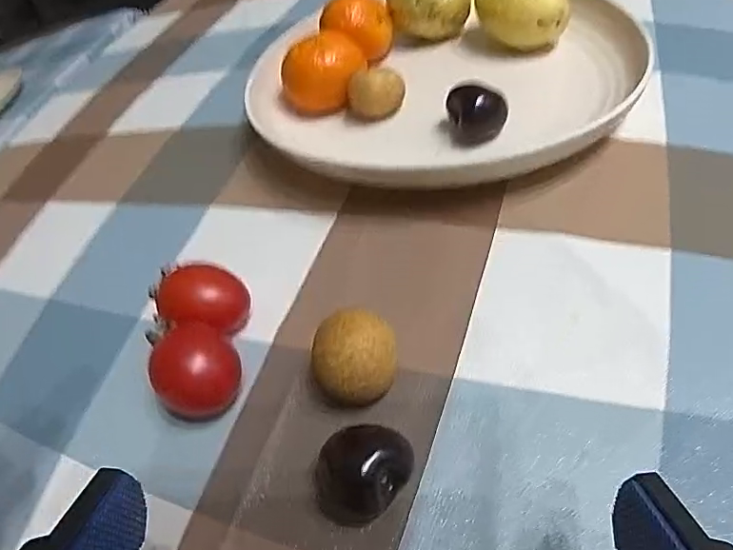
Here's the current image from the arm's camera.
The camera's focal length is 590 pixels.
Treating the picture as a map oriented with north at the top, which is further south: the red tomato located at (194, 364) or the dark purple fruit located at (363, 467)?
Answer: the dark purple fruit
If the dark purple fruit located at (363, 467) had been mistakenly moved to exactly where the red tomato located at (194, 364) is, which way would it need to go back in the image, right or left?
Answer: right
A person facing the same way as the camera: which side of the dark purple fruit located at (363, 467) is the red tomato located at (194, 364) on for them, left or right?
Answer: left
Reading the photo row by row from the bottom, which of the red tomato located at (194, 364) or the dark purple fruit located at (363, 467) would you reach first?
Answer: the dark purple fruit
